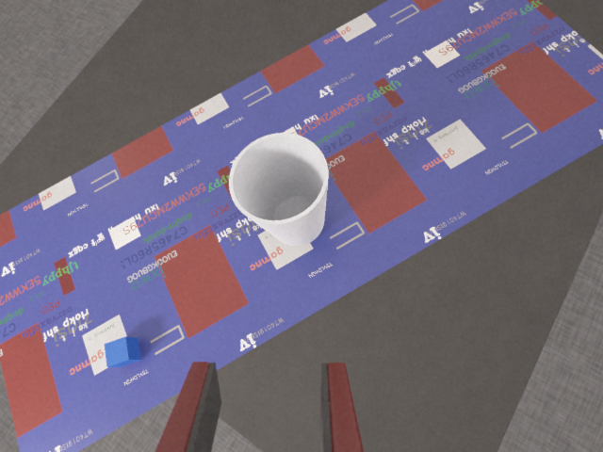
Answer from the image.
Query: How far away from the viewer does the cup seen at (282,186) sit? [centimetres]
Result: about 37.6 centimetres
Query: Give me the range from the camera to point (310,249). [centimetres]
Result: about 37.9 centimetres
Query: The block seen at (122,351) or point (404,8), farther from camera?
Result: point (404,8)
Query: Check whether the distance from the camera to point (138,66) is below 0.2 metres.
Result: no
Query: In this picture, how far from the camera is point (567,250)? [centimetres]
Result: about 34.5 centimetres
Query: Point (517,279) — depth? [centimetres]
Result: about 34.3 centimetres
